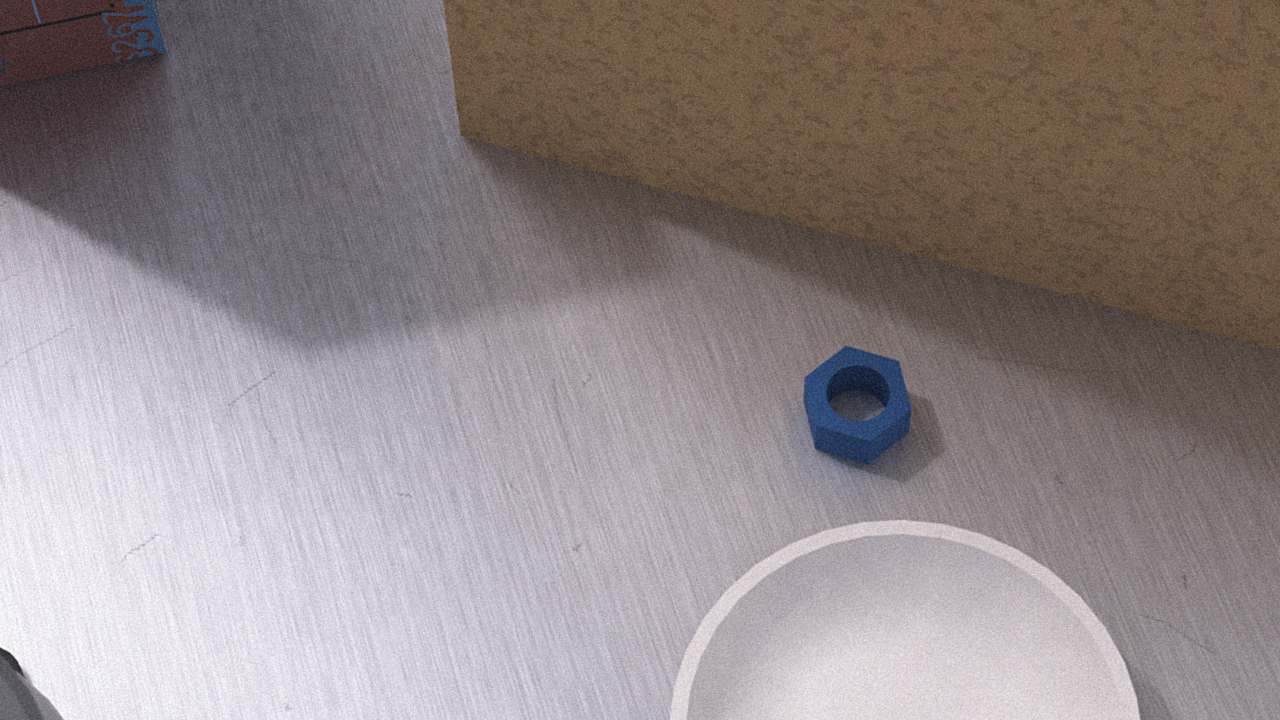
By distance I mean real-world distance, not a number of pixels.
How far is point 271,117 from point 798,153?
11.8 cm

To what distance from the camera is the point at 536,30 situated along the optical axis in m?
0.592

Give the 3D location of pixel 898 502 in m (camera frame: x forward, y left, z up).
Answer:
(0.590, -0.051, -0.028)

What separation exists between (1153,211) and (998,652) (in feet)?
0.298

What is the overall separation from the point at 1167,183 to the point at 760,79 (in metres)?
0.081

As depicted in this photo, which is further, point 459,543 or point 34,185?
point 34,185

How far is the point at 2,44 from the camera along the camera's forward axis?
0.631 metres

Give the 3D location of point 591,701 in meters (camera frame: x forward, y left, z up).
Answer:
(0.570, 0.009, -0.065)

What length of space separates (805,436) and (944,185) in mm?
57

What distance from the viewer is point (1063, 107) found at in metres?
0.558

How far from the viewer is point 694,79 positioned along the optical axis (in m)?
0.589

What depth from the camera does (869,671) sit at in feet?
1.861

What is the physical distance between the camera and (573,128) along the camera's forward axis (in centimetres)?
61.9

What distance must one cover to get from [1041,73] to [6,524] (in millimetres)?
221

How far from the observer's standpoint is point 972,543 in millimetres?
565

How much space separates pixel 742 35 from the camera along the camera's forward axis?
1.875 ft

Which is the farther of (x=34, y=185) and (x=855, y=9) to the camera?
(x=34, y=185)

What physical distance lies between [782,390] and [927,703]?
2.96 inches

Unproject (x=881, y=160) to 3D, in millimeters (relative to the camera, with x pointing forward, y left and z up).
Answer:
(593, -48, 40)

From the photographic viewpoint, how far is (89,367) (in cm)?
60.9
